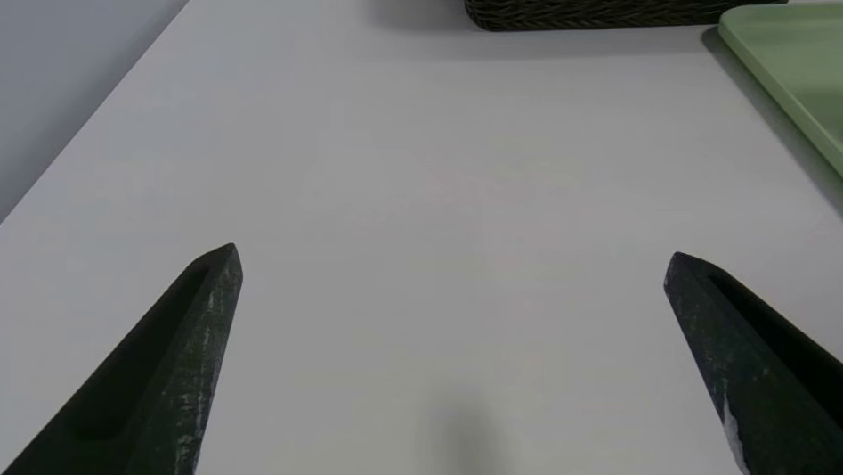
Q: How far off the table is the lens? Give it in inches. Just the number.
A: 6.9
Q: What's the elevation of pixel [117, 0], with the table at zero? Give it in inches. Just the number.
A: 1.4
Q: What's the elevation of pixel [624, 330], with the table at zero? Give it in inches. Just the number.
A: 0.0
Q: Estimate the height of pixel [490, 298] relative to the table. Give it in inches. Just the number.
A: 0.0
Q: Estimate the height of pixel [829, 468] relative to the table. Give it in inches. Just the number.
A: 4.0
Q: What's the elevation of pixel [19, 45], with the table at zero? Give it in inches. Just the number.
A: 2.0
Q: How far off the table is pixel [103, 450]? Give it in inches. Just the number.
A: 4.4
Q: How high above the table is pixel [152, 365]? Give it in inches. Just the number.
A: 4.2
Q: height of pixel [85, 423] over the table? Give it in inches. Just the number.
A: 4.4
